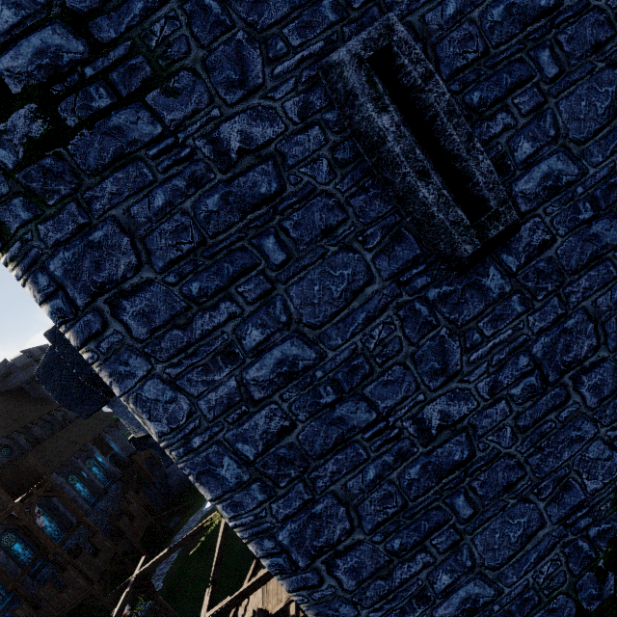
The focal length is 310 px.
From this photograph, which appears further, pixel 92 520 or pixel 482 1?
pixel 92 520

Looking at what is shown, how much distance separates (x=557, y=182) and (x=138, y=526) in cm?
3748

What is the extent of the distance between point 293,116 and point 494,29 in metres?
2.28

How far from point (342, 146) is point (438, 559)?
4.72m

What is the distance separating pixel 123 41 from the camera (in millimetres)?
2854

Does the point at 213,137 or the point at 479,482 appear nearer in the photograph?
the point at 213,137

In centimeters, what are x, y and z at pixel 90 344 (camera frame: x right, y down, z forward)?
(-221, 37, 312)

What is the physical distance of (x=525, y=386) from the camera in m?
3.52

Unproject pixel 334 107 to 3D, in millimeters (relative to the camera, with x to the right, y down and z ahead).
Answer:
(255, -2007, 3080)

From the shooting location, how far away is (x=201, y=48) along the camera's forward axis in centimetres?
292

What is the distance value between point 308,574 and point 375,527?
0.91 m

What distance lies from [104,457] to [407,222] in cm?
4797

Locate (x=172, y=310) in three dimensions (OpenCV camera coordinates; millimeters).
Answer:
(-1360, 24, 3076)

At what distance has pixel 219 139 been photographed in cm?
300

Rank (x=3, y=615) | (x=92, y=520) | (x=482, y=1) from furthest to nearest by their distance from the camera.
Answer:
1. (x=92, y=520)
2. (x=3, y=615)
3. (x=482, y=1)

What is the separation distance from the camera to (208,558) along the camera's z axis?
82.2ft

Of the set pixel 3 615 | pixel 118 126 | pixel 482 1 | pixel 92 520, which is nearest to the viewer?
pixel 118 126

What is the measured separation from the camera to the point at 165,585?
23266mm

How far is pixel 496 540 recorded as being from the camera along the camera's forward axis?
11.9ft

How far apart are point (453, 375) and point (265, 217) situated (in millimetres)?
2647

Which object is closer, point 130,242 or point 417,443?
point 130,242

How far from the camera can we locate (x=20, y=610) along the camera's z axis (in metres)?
21.7

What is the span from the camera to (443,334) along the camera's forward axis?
337 centimetres
